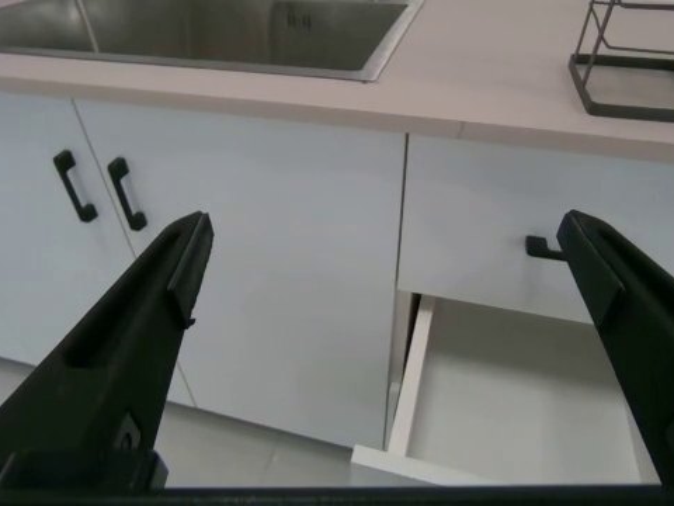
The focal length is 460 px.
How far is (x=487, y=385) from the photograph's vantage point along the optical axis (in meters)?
0.659

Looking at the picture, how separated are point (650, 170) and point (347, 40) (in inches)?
22.58

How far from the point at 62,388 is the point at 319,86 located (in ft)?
1.471

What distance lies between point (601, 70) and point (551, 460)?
1.552 feet

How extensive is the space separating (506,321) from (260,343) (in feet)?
1.291

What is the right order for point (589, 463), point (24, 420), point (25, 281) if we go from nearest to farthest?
point (24, 420) < point (589, 463) < point (25, 281)

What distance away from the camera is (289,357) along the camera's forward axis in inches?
28.30

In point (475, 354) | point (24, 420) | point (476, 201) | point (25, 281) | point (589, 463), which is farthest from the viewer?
point (25, 281)

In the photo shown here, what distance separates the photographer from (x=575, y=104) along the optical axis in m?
0.432

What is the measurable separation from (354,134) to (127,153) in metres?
0.286

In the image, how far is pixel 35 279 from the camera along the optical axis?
2.593 feet

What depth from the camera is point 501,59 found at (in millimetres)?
542

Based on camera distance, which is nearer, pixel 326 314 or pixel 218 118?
pixel 218 118

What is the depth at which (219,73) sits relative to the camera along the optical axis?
0.511 metres

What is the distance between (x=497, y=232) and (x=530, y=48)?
10.46 inches

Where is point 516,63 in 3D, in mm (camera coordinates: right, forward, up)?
(208, 531, 219)

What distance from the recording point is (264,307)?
662 mm

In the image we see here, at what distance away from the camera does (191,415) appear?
99.5 centimetres

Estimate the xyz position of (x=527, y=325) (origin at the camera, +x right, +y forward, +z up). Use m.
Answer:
(0.306, 0.728, -0.117)

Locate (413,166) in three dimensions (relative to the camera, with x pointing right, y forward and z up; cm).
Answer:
(7.7, 46.3, 8.6)

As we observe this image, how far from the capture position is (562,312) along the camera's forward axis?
1.713 ft

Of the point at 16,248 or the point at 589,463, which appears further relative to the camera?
the point at 16,248
